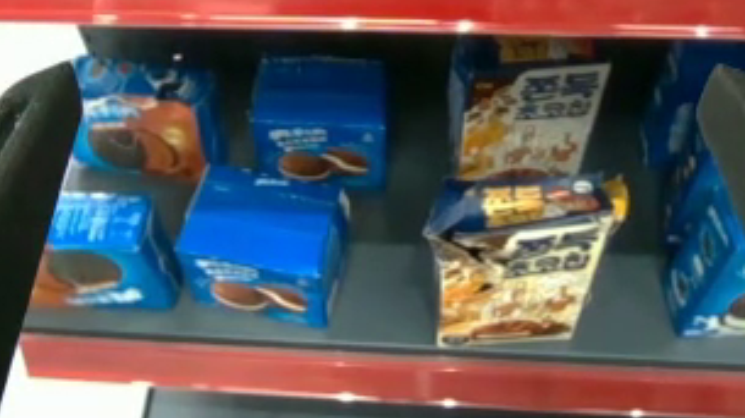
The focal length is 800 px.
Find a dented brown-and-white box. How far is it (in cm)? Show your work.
Position in the image: (526, 255)
Opposite edges: (435, 264), (600, 256)
Apparent size = √((600 - 435)² + (264 - 256)²) = 165 px
Physical size ≈ 10.7 cm
Distance from the camera = focal length × physical size / apparent size = 800 × 10.7 / 165 = 51.9 cm
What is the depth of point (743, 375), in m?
0.572
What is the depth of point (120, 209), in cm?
54.9
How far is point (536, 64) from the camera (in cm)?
54.2
